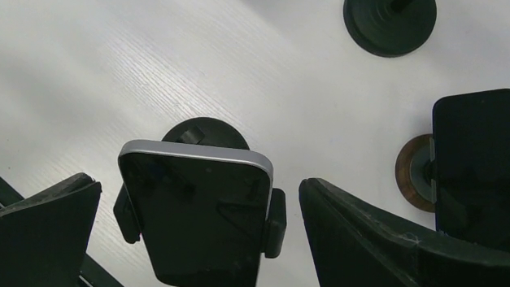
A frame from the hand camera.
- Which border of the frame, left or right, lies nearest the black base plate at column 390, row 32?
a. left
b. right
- b.
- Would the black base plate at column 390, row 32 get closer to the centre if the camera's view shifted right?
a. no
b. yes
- b.
